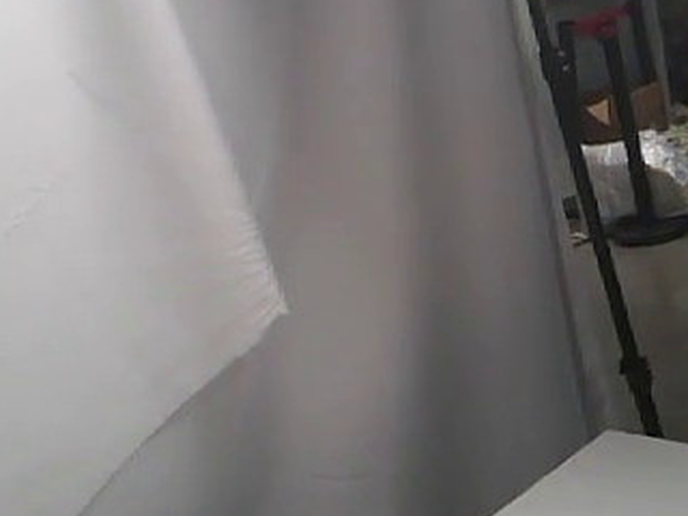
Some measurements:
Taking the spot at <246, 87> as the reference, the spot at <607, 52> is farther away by 199.5 cm.
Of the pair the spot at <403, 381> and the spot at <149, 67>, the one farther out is the spot at <403, 381>.
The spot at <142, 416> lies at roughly 92.9 cm from the camera.
